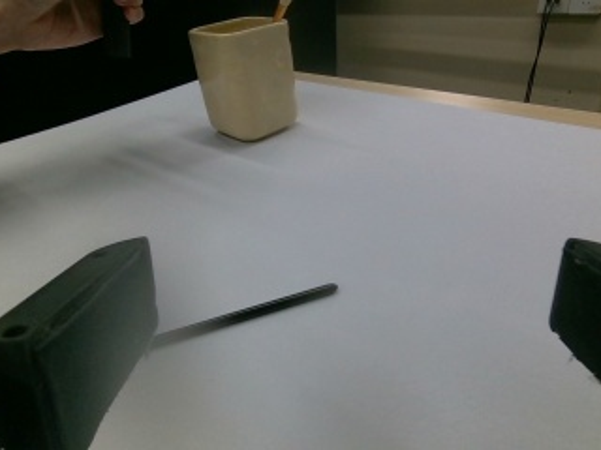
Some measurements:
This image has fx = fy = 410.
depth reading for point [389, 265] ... 25.4 cm
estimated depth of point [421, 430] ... 16.7 cm
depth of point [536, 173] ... 32.0 cm
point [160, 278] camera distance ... 27.1 cm
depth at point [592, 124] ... 42.1 cm
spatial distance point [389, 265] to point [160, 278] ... 14.9 cm
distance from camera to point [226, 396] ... 19.3 cm
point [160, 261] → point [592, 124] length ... 45.0 cm
